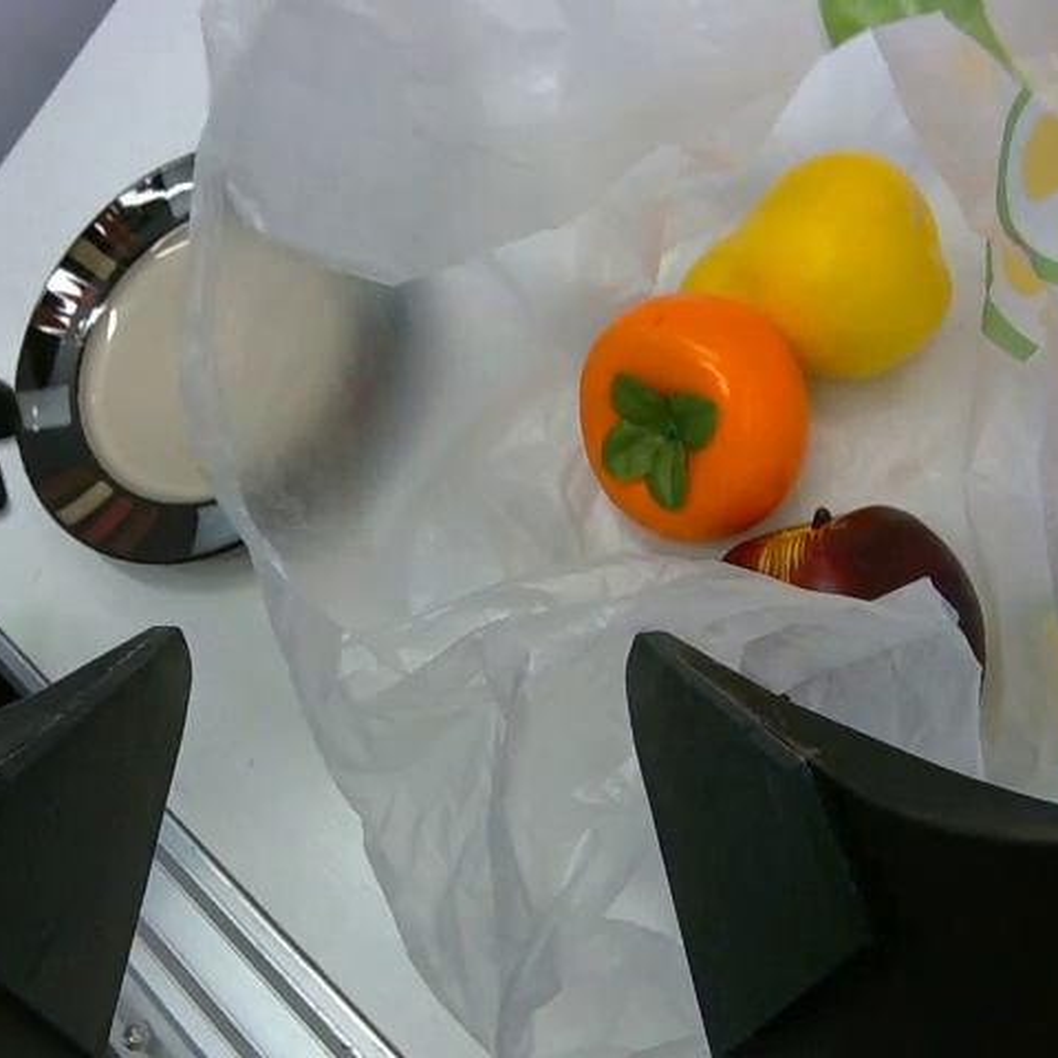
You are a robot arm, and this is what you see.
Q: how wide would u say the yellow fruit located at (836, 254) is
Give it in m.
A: About 0.070 metres, judging by the image.
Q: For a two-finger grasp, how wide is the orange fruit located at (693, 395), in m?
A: Somewhere near 0.073 metres.
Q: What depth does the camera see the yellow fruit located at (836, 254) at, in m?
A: The camera is 0.262 metres from the yellow fruit located at (836, 254).
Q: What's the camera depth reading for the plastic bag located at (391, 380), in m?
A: I'd estimate 0.382 metres.
